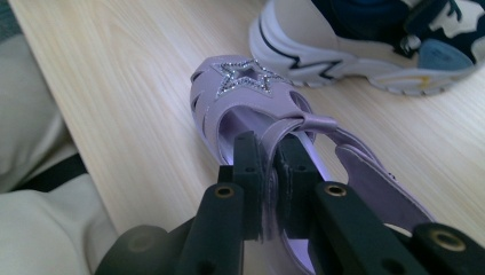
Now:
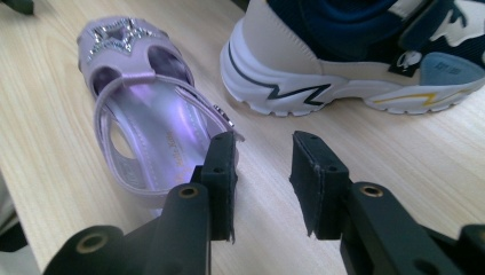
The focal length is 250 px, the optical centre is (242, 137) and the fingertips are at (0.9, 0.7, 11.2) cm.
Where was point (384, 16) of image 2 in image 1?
[395, 3]
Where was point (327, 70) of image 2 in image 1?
[342, 47]
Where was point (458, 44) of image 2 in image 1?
[453, 36]
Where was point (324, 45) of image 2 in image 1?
[343, 23]
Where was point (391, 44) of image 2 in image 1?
[398, 27]
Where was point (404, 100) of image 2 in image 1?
[402, 81]
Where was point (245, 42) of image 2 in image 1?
[275, 17]
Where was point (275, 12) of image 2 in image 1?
out of view
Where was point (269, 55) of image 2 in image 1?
[295, 29]
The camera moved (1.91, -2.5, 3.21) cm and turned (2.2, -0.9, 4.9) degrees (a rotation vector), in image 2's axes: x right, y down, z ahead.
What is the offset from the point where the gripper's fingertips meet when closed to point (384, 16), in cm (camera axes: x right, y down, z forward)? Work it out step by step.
Same point in image 1: (395, 3)
Lens distortion: small, but the parallax is too slight for a reliable depth
Depth by eye ~ 12.5 cm
Right of the camera = (x - centre x) * depth / focal length = (384 - 242) * 12.5 / 250 = 7.1 cm
Down from the camera = (y - centre y) * depth / focal length = (16 - 137) * 12.5 / 250 = -6.0 cm
From the fingertips = (right, down, depth) - fingertips = (7.1, -6.0, 12.5) - (0.9, 0.7, 11.2) = (6.2, -6.7, 1.3) cm
If I closed now, would that point be between the fingertips? no
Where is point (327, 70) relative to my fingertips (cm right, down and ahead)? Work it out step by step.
Same point in image 1: (342, 47)
Lens distortion: small
Without the rotation = (342, 47) rotated by (-2.2, 0.9, -4.9) degrees = (338, 49)
Parallax in y = 49 - 70 = -21 px
Pixels from centre = 49 - 137 = -88 px
Depth = (focal length * move down - pixels from centre * move ahead) / parallax = (250 * (-2.5) - (-88) * 3.21) / (-21) = (-625 - (-282.48)) / (-21) = -342.52 / (-21) = 16.3 cm
Right of the camera = (x - centre x) * depth / focal length = (327 - 242) * 16.3 / 250 = 5.5 cm
Down from the camera = (y - centre y) * depth / focal length = (70 - 137) * 16.3 / 250 = -4.4 cm
From the fingertips = (right, down, depth) - fingertips = (5.5, -4.4, 16.3) - (0.9, 0.7, 11.2) = (4.6, -5.1, 5.1) cm
If I closed now, would that point be between the fingertips? no
